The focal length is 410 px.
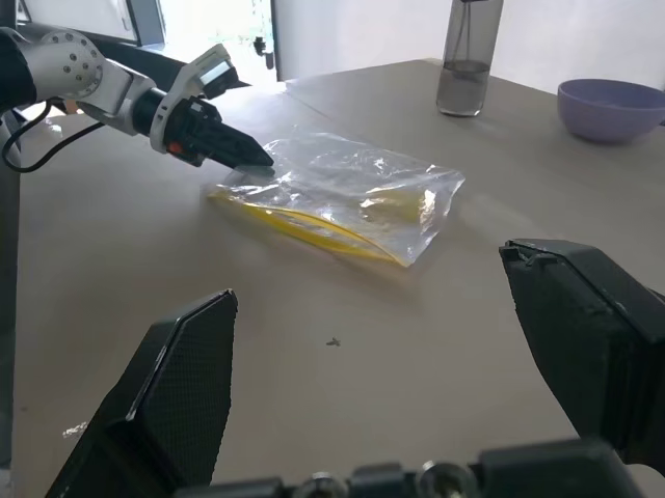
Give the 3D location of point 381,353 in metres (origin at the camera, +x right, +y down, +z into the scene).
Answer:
(0.034, 0.068, 0.263)

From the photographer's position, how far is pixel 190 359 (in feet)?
0.249

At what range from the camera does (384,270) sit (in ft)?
1.098

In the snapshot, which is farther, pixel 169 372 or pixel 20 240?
pixel 20 240

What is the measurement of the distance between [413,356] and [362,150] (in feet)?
1.059

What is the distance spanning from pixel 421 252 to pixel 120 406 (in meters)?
0.313

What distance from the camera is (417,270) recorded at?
33.5 centimetres

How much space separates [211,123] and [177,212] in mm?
94

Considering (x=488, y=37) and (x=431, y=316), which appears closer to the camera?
(x=431, y=316)

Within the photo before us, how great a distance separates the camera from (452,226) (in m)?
0.384

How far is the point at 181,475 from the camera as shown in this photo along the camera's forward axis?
0.217 feet

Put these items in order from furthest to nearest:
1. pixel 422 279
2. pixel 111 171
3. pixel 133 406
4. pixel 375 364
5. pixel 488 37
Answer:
pixel 488 37 > pixel 111 171 > pixel 422 279 > pixel 375 364 > pixel 133 406

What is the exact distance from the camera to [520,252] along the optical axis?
3.50 inches

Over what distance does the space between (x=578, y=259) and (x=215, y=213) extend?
35.9 cm

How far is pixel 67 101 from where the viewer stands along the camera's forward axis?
0.384 metres

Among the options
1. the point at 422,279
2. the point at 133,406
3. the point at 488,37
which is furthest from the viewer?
the point at 488,37

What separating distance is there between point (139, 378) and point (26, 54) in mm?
401

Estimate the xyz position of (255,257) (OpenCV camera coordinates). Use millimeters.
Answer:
(-62, 8, 345)

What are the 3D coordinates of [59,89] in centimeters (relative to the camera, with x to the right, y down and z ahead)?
(-24.4, -14.4, 36.4)

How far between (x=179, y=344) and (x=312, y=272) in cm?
25.8

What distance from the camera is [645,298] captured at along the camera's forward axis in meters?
0.063

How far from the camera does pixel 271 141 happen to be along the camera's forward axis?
53.1 centimetres
